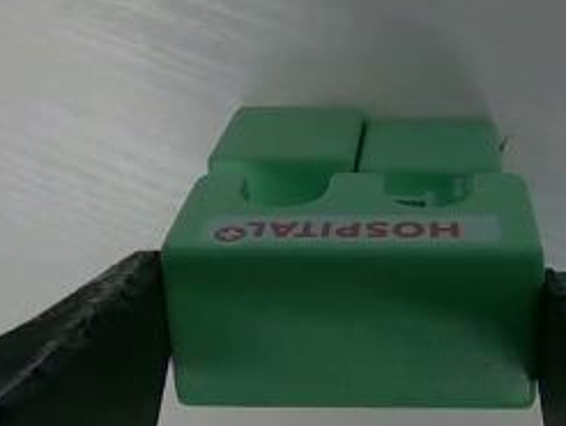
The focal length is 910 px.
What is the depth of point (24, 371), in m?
0.094
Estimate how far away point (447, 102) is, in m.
0.206
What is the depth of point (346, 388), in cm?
14.7
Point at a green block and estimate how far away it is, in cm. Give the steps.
Position in the image: (383, 288)
Edge pixels: (164, 257), (541, 257)
Apparent span = 541 − 164 = 377 px
Actual span ≈ 5.8 cm
Depth = focal length × actual span ÷ apparent span = 910 × 5.8 ÷ 377 = 14.0 cm
